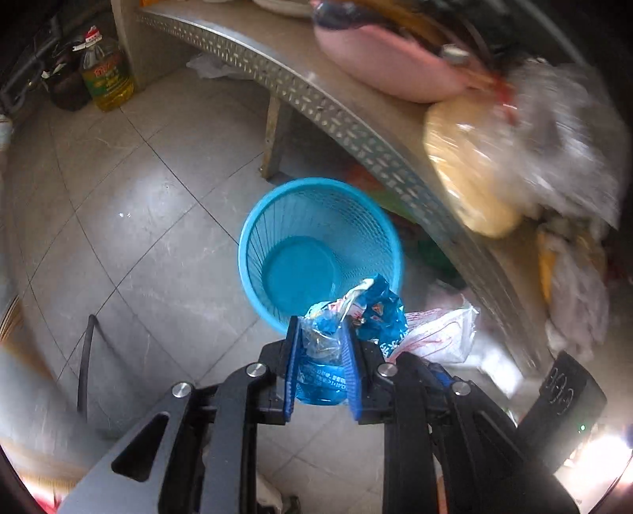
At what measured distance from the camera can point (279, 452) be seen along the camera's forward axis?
46.6 cm

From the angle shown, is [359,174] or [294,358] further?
[359,174]

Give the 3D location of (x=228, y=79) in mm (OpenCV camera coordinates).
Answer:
(-287, -610, 582)

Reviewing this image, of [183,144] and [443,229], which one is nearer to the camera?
[443,229]

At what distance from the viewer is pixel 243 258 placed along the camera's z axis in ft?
1.029

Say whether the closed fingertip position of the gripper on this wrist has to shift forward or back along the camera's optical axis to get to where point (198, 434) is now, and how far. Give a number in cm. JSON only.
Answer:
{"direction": "back", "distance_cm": 7.5}

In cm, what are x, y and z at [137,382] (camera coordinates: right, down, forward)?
(-41.7, 27.0, 40.4)

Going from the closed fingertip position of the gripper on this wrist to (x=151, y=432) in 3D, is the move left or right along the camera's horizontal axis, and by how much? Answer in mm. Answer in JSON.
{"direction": "left", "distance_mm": 47}

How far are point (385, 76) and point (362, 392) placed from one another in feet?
0.939

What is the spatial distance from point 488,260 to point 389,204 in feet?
0.888

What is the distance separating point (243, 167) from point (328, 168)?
220 millimetres

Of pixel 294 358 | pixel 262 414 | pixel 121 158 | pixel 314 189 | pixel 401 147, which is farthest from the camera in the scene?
pixel 121 158

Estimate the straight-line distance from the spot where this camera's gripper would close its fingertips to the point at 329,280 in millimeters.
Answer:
436

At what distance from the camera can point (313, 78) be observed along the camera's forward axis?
0.721 feet

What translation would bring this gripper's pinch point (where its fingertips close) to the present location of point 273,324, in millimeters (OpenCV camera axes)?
(-57, 43, 183)

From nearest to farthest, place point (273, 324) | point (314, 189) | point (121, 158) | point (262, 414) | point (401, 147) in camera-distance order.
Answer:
1. point (262, 414)
2. point (401, 147)
3. point (273, 324)
4. point (314, 189)
5. point (121, 158)

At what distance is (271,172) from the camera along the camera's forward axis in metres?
0.536

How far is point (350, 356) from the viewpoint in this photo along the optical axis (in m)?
0.087

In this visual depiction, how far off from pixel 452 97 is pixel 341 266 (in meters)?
0.421

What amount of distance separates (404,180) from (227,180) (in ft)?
1.459

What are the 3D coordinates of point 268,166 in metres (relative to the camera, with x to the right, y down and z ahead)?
(-0.107, -0.221, 0.499)

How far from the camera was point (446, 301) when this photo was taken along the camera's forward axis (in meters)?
0.546

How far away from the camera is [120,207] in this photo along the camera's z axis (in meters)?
0.457

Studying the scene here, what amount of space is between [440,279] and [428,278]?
0.134ft

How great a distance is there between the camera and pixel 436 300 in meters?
0.579

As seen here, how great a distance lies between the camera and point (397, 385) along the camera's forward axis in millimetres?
65

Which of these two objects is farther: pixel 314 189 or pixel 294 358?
pixel 314 189
